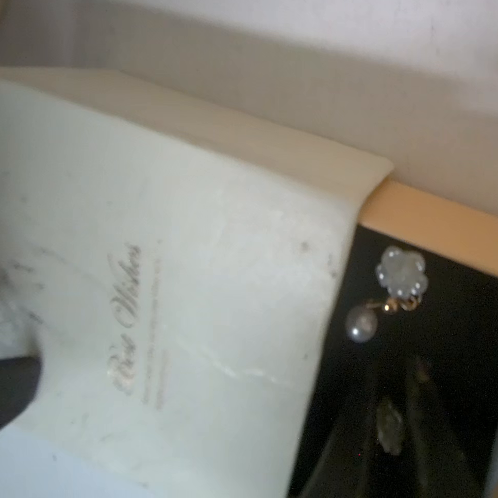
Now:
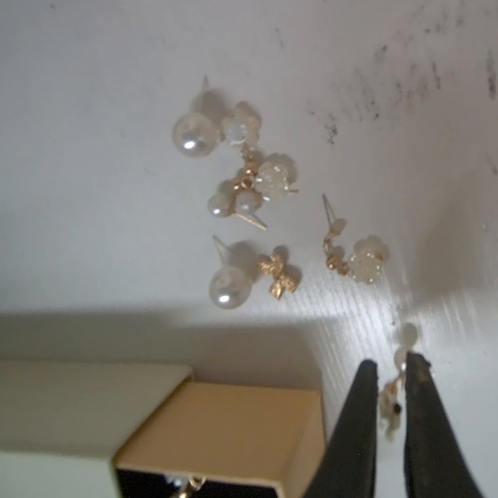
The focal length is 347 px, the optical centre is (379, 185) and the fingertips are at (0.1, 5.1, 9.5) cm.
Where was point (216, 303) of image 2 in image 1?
out of view
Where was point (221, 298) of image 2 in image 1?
out of view
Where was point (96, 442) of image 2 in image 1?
[332, 179]
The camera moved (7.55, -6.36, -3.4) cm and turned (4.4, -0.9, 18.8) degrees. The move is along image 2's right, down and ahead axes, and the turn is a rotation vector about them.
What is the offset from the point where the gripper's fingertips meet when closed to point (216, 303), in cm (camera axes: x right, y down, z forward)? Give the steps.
Match in image 1: out of view, so can't triangulate
Estimated depth ~ 11.4 cm
Right of the camera ~ -5.3 cm
Down from the camera ~ 3.6 cm
Offset = (right, down, depth) - fingertips = (-5.3, 3.6, 11.4) - (0.1, 5.1, 9.5) = (-5.4, -1.5, 1.9) cm
Between the fingers? no
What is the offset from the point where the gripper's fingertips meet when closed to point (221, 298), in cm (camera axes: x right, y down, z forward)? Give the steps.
Match in image 1: out of view, so can't triangulate
Estimated depth ~ 11.4 cm
Right of the camera ~ -5.2 cm
Down from the camera ~ 3.5 cm
Offset = (right, down, depth) - fingertips = (-5.2, 3.5, 11.4) - (0.1, 5.1, 9.5) = (-5.3, -1.6, 1.9) cm
Between the fingers? no
